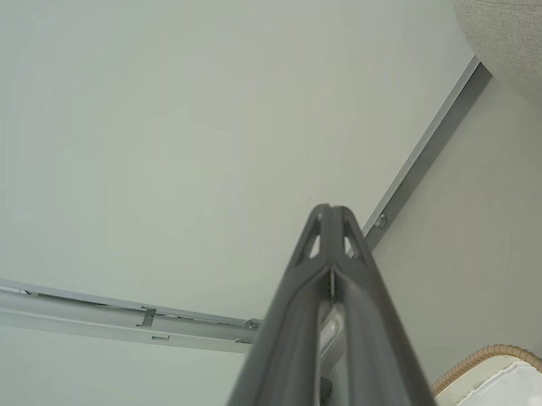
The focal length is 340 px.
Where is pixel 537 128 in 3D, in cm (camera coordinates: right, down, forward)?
(44.6, -12.5, 49.9)

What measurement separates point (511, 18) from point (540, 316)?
1.363ft

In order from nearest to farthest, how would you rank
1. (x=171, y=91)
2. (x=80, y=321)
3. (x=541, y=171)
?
1. (x=541, y=171)
2. (x=171, y=91)
3. (x=80, y=321)

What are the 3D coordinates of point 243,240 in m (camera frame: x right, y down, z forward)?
(-0.060, 0.086, 0.803)

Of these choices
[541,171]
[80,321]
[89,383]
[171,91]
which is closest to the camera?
[541,171]

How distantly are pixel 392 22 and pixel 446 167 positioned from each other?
0.33 meters

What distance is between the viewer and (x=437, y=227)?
672 millimetres

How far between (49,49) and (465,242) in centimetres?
77.5

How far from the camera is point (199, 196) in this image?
731 millimetres

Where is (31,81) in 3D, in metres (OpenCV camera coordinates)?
(-0.385, -0.198, 0.583)

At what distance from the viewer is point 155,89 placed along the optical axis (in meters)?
0.60

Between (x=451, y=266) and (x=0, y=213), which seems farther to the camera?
(x=0, y=213)

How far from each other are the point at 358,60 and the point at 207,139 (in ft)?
1.04

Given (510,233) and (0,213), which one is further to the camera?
(0,213)

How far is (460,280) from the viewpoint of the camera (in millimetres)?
579

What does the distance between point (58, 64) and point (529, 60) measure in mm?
649

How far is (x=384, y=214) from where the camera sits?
85.9 centimetres

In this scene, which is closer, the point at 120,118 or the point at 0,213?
the point at 120,118

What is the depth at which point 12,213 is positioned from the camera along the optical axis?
0.72m

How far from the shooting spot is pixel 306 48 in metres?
0.57

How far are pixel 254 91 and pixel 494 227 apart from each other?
489mm

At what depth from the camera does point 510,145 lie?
0.54 meters

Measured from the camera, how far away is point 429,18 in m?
0.54
